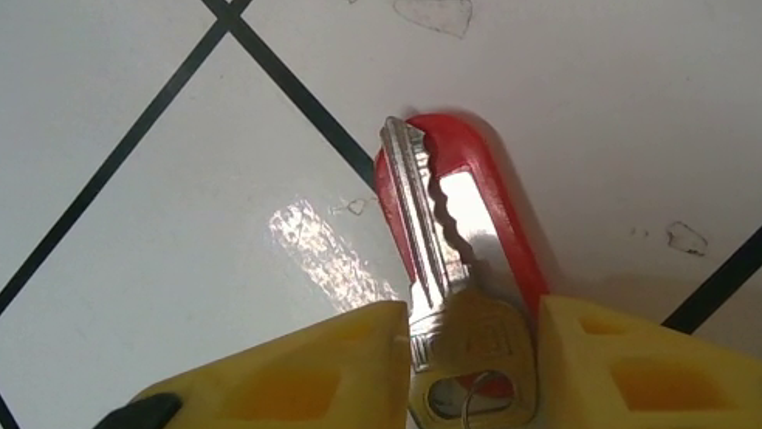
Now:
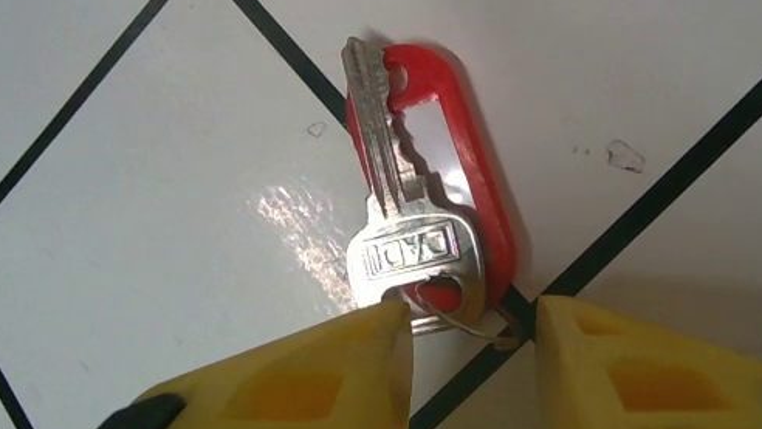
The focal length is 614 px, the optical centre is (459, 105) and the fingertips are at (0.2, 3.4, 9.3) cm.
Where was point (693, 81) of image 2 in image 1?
[757, 159]
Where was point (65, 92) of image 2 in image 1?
[92, 167]
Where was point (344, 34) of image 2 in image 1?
[381, 109]
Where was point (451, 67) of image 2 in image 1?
[484, 136]
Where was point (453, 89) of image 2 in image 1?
[487, 159]
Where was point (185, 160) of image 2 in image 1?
[217, 235]
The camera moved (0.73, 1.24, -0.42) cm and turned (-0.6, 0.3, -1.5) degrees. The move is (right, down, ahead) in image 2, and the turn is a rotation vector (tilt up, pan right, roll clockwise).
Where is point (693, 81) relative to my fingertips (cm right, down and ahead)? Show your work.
Match in image 1: (757, 159)
Lens distortion: small
With the camera's turn undone = (757, 159) rotated by (0.6, -0.3, 1.5) degrees = (751, 160)
Parallax in y = 160 - 81 = 79 px
Pixels from centre = 160 - 105 = 55 px
Depth = (focal length * move down - pixels from centre * move ahead) / parallax = (614 * 1.24 - 55 * (-0.42)) / 79 = (761.36 - (-23.1)) / 79 = 784.46 / 79 = 9.9 cm
Right of the camera = (x - centre x) * depth / focal length = (693 - 459) * 9.9 / 614 = 3.8 cm
Down from the camera = (y - centre y) * depth / focal length = (81 - 105) * 9.9 / 614 = -0.4 cm
From the fingertips = (right, down, depth) - fingertips = (3.8, -0.4, 9.9) - (0.2, 3.4, 9.3) = (3.6, -3.8, 0.6) cm
Between the fingers? no
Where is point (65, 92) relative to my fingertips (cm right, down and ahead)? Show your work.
Match in image 1: (92, 167)
Lens distortion: small
With the camera's turn undone = (92, 167) rotated by (0.6, -0.3, 1.5) degrees = (87, 151)
Parallax in y = 151 - 92 = 59 px
Pixels from centre = 151 - 105 = 46 px
Depth = (focal length * move down - pixels from centre * move ahead) / parallax = (614 * 1.24 - 46 * (-0.42)) / 59 = (761.36 - (-19.32)) / 59 = 780.68 / 59 = 13.2 cm
Right of the camera = (x - centre x) * depth / focal length = (65 - 459) * 13.2 / 614 = -8.5 cm
Down from the camera = (y - centre y) * depth / focal length = (92 - 105) * 13.2 / 614 = -0.3 cm
From the fingertips = (right, down, depth) - fingertips = (-8.5, -0.3, 13.2) - (0.2, 3.4, 9.3) = (-8.7, -3.7, 3.9) cm
Between the fingers? no
